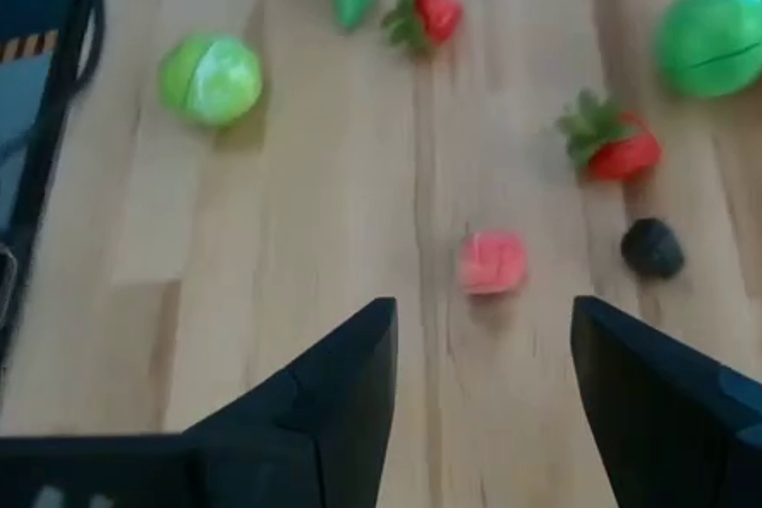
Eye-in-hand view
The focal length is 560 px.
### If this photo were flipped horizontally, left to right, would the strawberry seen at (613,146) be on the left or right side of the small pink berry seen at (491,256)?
Left.

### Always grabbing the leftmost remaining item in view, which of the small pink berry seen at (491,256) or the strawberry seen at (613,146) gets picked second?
The strawberry.

